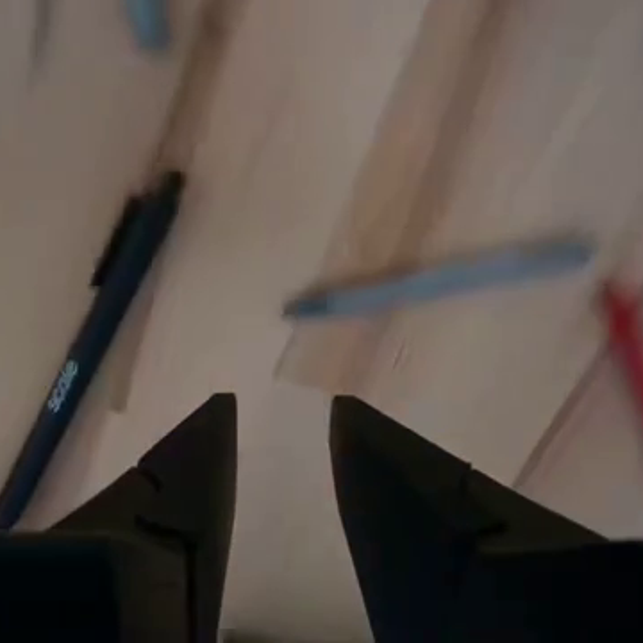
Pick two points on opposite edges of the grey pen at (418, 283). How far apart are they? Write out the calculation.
Physical size ≈ 9.2 cm
Edges: (284, 311), (594, 248)
Apparent size = sqrt((594 - 284)^2 + (311 - 248)^2) = 316 px
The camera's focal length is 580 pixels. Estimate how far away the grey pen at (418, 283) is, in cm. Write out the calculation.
Distance from the camera = focal length * physical size / apparent size = 580 * 9.2 / 316 = 16.9 cm
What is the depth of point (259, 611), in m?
0.22
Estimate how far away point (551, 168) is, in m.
0.16
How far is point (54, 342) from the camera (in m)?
0.18
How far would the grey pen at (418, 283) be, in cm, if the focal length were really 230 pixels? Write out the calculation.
Distance from the camera = focal length * physical size / apparent size = 230 * 9.2 / 316 = 6.7 cm
